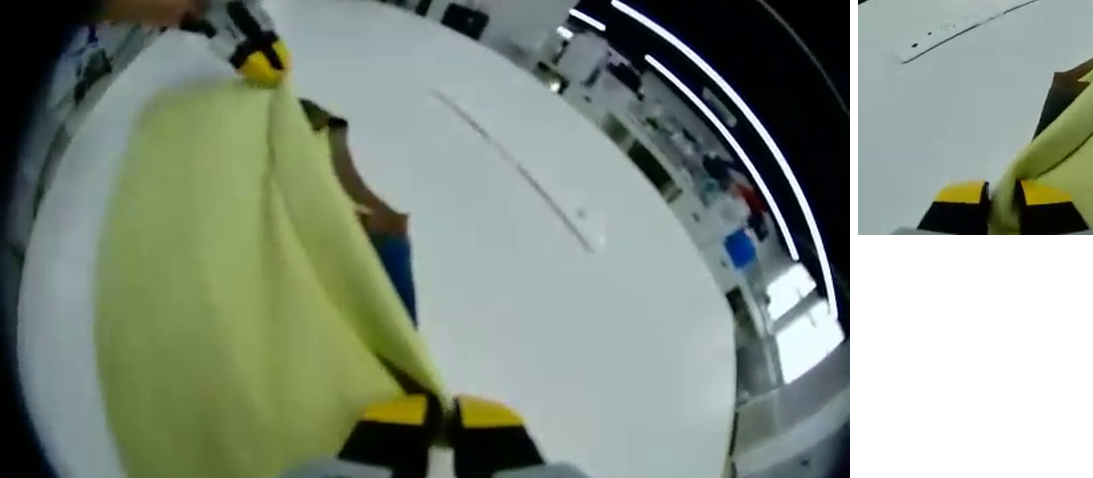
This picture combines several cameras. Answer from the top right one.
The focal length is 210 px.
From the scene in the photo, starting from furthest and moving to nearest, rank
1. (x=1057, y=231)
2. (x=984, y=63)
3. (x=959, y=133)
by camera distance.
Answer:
(x=984, y=63) → (x=959, y=133) → (x=1057, y=231)

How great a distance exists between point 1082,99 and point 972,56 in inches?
5.61

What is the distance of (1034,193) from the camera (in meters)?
0.099

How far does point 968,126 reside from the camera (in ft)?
0.571

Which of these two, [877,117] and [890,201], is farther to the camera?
[877,117]

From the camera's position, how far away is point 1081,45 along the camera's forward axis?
0.225 meters

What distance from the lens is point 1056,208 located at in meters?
0.083

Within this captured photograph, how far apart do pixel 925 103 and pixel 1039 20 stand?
213 mm

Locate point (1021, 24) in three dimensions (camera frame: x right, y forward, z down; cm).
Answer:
(6.6, 28.2, -13.8)

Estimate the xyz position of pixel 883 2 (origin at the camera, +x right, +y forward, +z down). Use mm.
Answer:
(-301, 537, -346)

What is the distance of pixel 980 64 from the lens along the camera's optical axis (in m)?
0.229

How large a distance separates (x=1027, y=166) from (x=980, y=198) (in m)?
0.042

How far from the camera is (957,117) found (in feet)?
0.602

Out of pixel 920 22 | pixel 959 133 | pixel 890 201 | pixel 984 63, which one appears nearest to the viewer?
pixel 890 201

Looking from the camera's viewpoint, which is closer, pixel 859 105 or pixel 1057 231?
pixel 1057 231

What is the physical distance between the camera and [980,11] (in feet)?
1.091

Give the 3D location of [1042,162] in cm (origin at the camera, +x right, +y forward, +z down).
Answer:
(4.3, 13.0, 3.0)

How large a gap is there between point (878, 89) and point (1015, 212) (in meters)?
0.206

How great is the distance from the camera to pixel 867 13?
0.496 meters

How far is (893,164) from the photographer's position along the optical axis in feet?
0.530

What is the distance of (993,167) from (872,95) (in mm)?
169

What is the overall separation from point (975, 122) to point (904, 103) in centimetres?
8.2

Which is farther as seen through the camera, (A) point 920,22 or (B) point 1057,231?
(A) point 920,22
